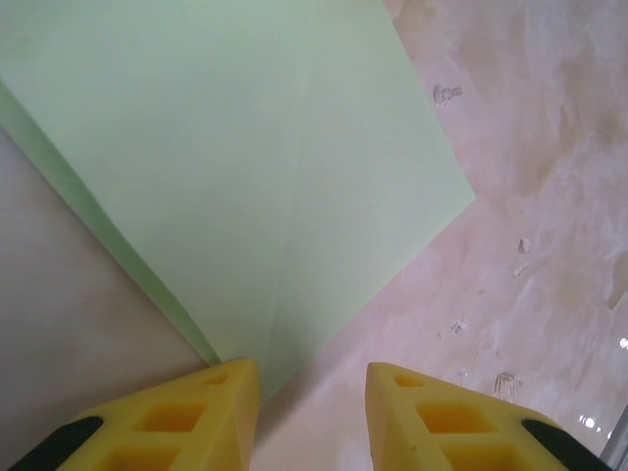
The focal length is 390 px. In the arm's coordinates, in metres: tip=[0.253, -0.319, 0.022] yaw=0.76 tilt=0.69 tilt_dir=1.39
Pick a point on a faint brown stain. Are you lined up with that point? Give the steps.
Faint brown stain: pixel (620, 269)
Going straight down, the gripper lands at: (292, 367)
Offset right in the picture: about 0.198 m
Offset up in the picture: about 0.011 m
Picture right, in the arm's axes = (cos(yaw), sin(yaw)) = (cos(0.76), sin(0.76)) = (0.725, 0.689)
Picture up, in the arm's axes = (-sin(yaw), cos(yaw)) = (-0.689, 0.725)
Move = offset right * picture right + offset up * picture up = 0.198 * (0.725, 0.689) + 0.011 * (-0.689, 0.725) = (0.136, 0.144) m
Goal = tip + move = (0.253, -0.319) + (0.136, 0.144) = (0.389, -0.175) m
Length of the move = sqrt(0.136^2 + 0.144^2) = 0.198 m
Lined up (within 0.02 m)? 0.198 >= 0.02, so no
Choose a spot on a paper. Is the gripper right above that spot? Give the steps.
Paper: pixel (258, 142)
Going straight down, the gripper lands at: (292, 367)
Offset right in the picture: about -0.009 m
Offset up in the picture: about 0.057 m
Picture right, in the arm's axes = (cos(yaw), sin(yaw)) = (cos(0.76), sin(0.76)) = (0.725, 0.689)
Picture up, in the arm's axes = (-sin(yaw), cos(yaw)) = (-0.689, 0.725)
Move = offset right * picture right + offset up * picture up = -0.009 * (0.725, 0.689) + 0.057 * (-0.689, 0.725) = (-0.046, 0.035) m
Goal = tip + move = (0.253, -0.319) + (-0.046, 0.035) = (0.207, -0.284) m
Length of the move = sqrt((-0.046)^2 + 0.035^2) = 0.058 m
Lined up (within 0.02 m)? 0.058 >= 0.02, so no
